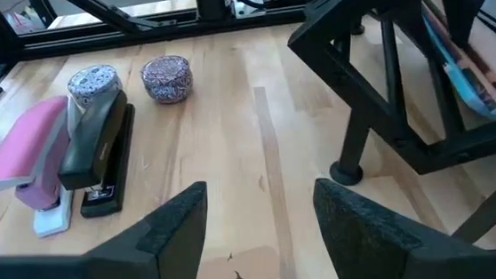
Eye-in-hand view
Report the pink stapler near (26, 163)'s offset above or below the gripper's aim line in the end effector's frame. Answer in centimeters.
Down 3.8 cm
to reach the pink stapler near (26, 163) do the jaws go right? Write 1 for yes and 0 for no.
0
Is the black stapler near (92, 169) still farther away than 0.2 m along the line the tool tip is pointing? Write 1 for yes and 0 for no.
0
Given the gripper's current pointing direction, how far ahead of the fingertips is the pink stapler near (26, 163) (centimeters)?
11.4 cm
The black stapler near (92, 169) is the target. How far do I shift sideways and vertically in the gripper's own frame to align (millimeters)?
Left 129 mm, then down 46 mm
